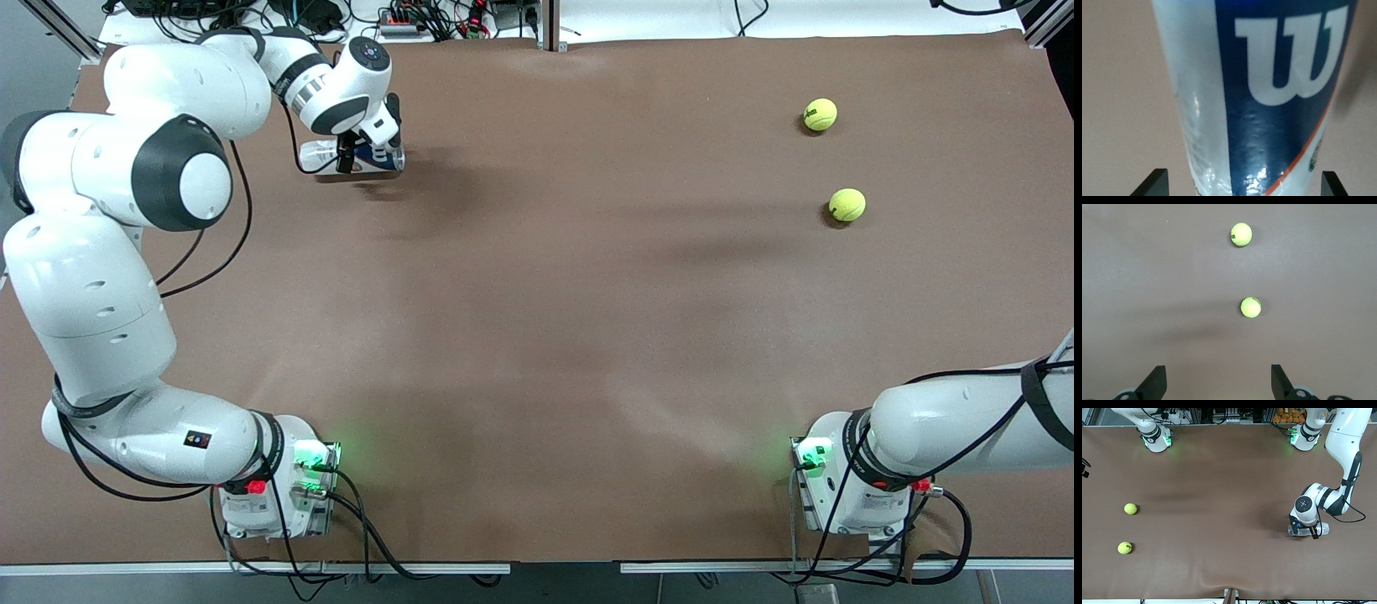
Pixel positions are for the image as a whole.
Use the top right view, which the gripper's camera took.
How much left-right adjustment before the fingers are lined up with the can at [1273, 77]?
Right by 14 millimeters.
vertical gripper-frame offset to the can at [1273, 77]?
Up by 72 millimeters.
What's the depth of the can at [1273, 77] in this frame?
85 millimeters.
